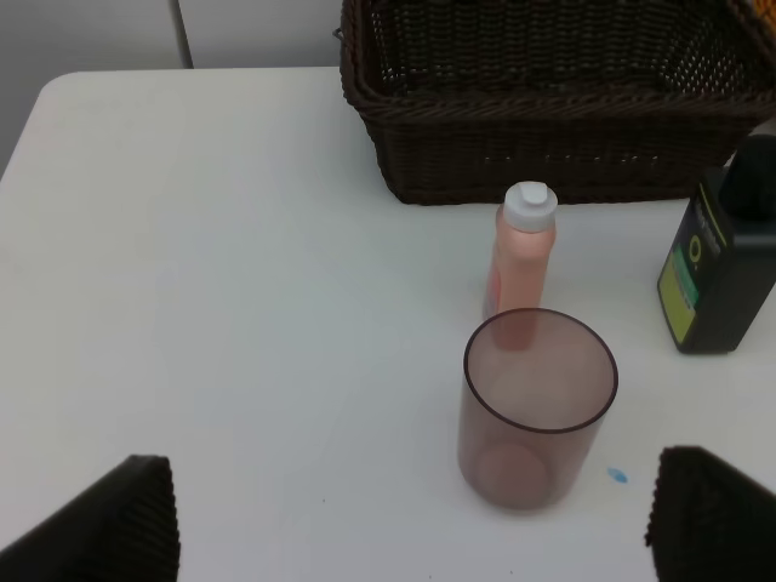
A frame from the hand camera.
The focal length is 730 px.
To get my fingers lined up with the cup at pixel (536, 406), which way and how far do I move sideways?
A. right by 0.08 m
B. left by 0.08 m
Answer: A
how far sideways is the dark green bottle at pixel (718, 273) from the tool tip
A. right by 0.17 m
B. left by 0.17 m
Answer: A
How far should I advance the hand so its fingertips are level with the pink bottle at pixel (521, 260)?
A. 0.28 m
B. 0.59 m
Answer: A
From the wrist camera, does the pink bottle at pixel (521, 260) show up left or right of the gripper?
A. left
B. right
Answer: B
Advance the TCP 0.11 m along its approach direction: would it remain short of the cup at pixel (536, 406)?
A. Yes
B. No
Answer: A
